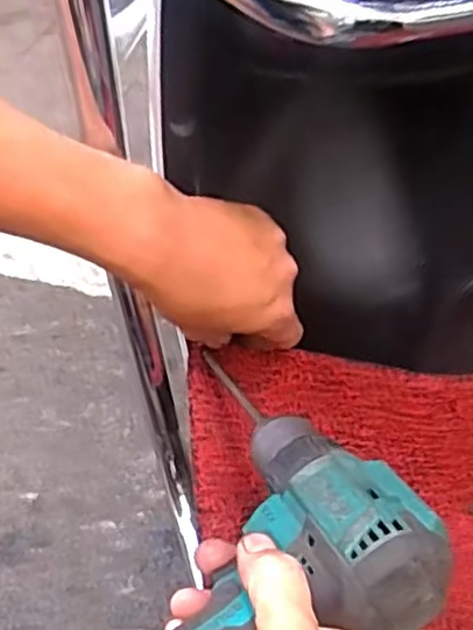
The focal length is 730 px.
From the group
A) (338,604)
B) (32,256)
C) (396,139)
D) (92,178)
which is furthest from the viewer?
(32,256)

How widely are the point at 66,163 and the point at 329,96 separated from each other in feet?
0.578

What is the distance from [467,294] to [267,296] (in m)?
0.131

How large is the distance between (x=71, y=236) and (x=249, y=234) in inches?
4.23

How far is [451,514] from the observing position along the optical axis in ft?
1.732

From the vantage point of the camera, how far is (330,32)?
0.909 feet

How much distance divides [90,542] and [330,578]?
615 millimetres

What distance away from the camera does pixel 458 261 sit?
0.460 meters

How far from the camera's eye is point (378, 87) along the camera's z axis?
0.452m

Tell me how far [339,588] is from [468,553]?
254 millimetres

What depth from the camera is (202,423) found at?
48.9 cm

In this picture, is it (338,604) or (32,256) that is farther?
(32,256)

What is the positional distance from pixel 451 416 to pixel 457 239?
12.0 cm

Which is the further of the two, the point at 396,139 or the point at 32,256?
the point at 32,256

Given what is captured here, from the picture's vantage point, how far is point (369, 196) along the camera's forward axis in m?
0.478

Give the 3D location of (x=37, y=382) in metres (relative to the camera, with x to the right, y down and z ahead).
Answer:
(-0.286, 0.101, 1.053)

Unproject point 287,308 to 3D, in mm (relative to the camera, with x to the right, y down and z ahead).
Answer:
(31, -2, 444)

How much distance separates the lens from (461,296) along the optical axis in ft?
1.528

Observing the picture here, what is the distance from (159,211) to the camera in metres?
0.390

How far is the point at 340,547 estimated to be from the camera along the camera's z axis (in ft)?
0.958

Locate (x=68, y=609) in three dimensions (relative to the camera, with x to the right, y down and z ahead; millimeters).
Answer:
(-192, 334, 779)

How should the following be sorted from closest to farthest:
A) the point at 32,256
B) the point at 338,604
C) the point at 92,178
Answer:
the point at 338,604, the point at 92,178, the point at 32,256
